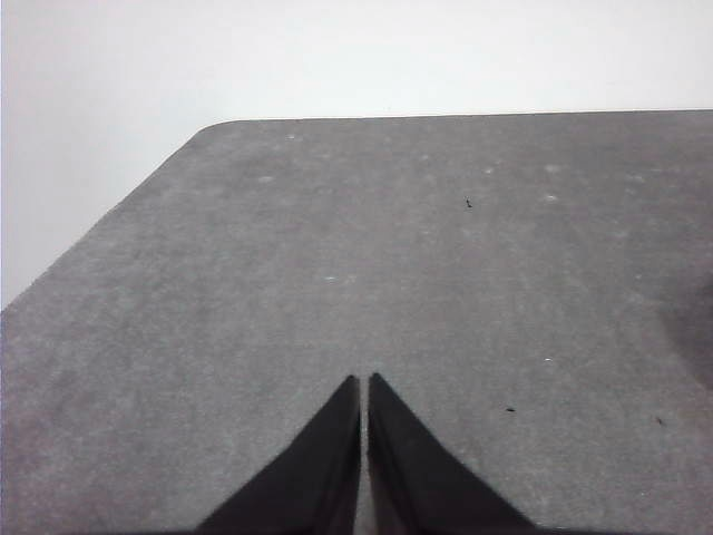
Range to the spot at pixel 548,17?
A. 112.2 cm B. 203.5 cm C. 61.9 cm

C

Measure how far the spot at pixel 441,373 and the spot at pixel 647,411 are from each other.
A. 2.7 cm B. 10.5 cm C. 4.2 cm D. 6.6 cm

B

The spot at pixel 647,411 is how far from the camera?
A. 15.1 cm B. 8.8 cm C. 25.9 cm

C

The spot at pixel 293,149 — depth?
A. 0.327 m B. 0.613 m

B

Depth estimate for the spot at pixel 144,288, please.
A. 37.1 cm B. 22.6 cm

A

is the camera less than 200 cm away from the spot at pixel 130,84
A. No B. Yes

B

